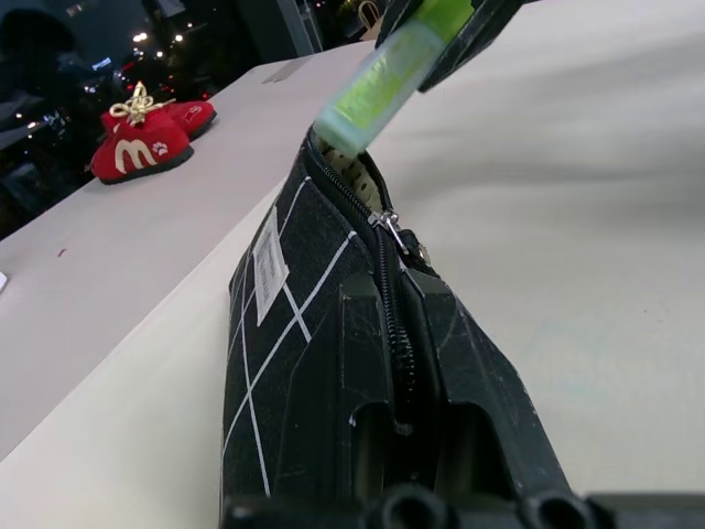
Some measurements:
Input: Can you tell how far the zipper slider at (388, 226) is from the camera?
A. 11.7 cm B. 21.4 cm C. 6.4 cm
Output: A
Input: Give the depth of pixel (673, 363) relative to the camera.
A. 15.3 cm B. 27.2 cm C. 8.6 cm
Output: A
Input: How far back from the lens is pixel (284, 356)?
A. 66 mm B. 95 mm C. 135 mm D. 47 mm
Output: C
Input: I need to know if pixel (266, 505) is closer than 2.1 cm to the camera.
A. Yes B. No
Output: B
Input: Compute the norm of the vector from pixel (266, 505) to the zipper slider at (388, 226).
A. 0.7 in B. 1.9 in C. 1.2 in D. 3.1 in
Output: D
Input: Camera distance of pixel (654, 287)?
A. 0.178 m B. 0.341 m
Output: A
